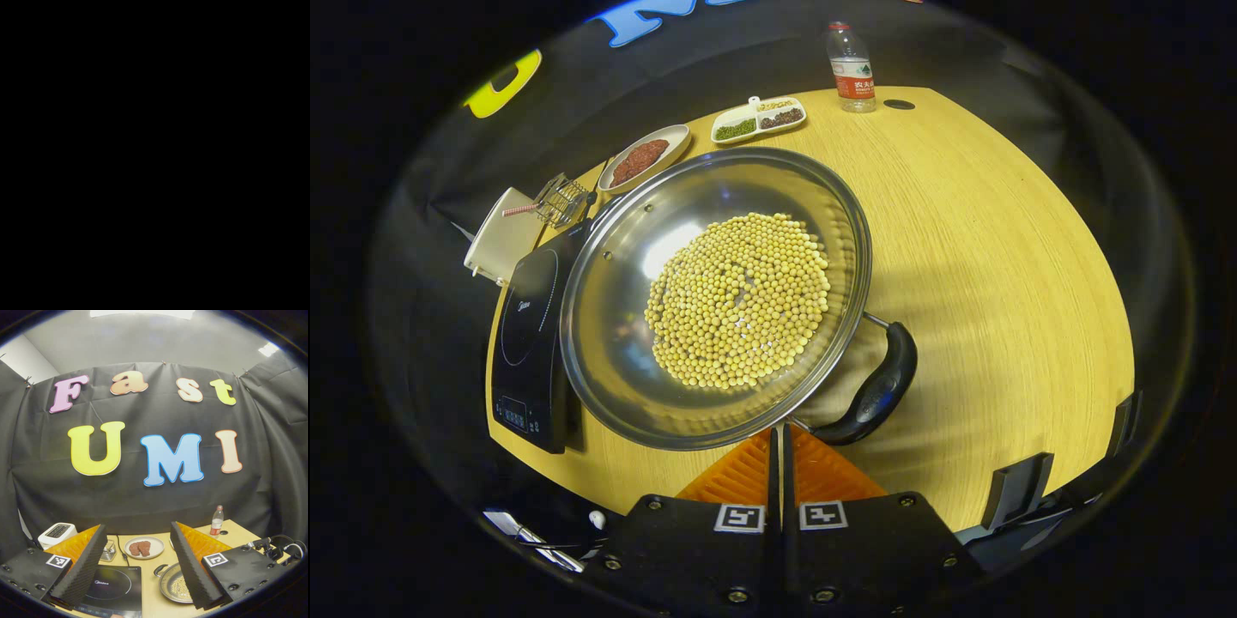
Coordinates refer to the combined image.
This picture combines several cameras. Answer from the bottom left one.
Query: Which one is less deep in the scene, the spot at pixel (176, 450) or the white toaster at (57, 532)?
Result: Looks like the white toaster at (57, 532).
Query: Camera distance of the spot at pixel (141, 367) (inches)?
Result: The camera is 34.1 inches from the spot at pixel (141, 367).
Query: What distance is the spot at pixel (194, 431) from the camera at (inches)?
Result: Depth: 34.3 inches.
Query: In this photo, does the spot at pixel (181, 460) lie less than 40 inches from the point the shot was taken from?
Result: Yes
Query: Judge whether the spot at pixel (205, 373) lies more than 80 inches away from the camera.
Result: No
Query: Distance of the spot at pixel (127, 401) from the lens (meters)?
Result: 0.827 meters from the camera.
